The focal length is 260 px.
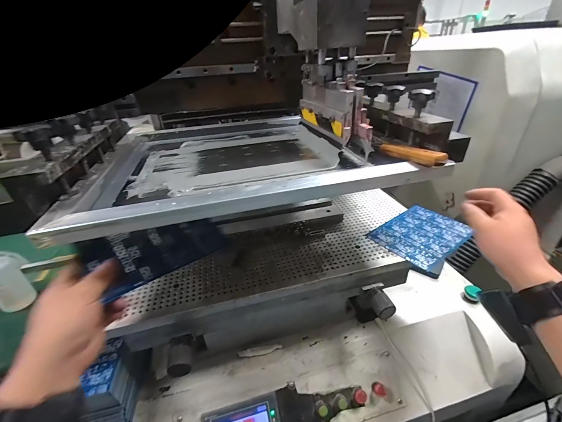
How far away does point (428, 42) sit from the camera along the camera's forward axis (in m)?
1.007

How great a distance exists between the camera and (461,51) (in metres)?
0.882

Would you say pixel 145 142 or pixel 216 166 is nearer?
pixel 216 166

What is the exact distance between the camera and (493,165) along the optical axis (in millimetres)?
836

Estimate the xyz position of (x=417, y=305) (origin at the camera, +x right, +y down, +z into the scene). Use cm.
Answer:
(32.5, 22.5, 61.8)

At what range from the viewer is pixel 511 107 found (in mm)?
744

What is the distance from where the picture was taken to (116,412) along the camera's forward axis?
0.418 m

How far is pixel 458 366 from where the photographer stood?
22.55 inches

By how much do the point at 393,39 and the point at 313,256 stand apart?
24.34 inches

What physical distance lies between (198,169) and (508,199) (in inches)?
18.83

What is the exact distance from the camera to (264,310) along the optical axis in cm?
45.1

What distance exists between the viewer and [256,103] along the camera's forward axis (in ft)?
2.245

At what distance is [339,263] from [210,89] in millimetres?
518

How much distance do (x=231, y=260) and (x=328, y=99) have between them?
334mm

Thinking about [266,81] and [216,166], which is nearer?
[216,166]

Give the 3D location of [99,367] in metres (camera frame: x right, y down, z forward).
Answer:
(-0.289, 0.248, 0.416)

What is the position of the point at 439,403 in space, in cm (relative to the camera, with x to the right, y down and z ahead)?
(33.3, 40.5, 54.7)

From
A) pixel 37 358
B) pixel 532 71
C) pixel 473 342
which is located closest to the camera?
pixel 37 358

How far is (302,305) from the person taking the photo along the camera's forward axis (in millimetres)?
475

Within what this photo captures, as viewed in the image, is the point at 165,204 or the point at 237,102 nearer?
the point at 165,204

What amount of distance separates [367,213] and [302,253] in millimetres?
211

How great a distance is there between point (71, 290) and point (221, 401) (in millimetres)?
351

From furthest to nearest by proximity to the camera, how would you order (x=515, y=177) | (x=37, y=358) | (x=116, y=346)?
(x=515, y=177), (x=116, y=346), (x=37, y=358)
